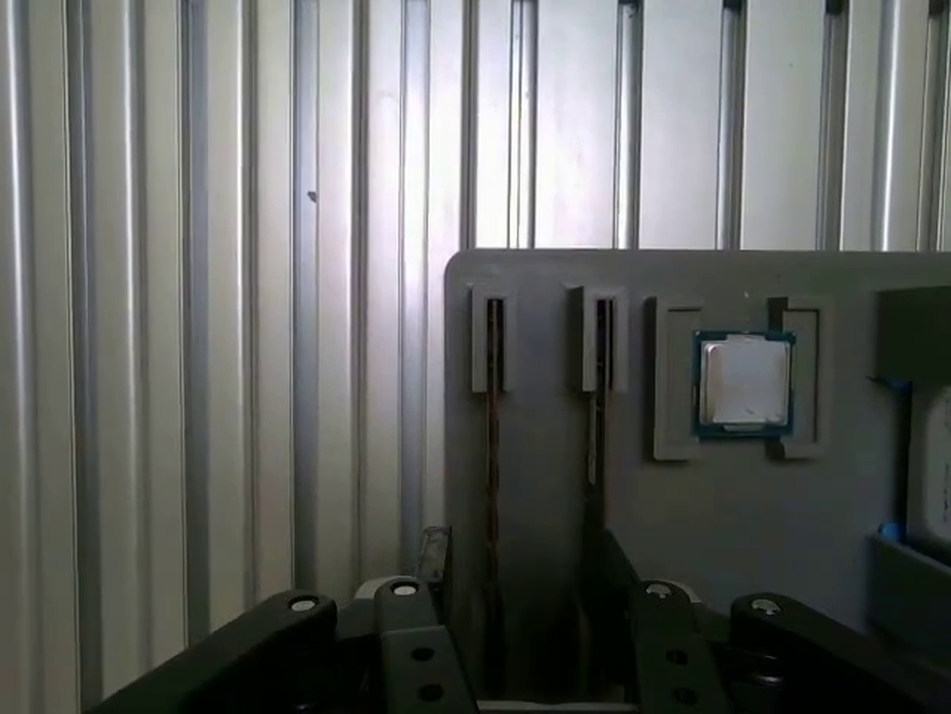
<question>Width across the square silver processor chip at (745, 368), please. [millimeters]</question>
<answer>32 mm.</answer>
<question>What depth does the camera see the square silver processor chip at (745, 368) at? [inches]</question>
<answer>8.0 in.</answer>
